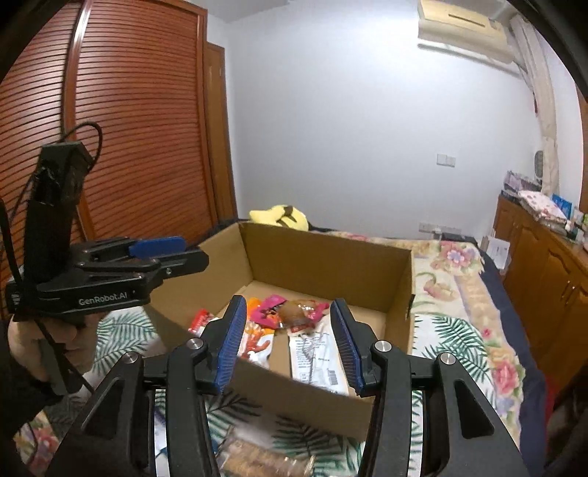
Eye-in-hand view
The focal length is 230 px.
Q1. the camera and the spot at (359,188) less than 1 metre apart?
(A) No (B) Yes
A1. A

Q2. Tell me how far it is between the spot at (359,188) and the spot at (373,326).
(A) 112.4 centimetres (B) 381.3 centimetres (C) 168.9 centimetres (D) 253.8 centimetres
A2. C

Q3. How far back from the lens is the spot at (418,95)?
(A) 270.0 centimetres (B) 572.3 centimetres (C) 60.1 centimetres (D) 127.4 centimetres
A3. D

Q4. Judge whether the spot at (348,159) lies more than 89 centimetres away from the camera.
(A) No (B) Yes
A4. B

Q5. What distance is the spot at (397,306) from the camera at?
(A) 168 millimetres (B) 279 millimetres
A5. B

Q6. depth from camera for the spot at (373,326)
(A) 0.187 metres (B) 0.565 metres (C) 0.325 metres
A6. C

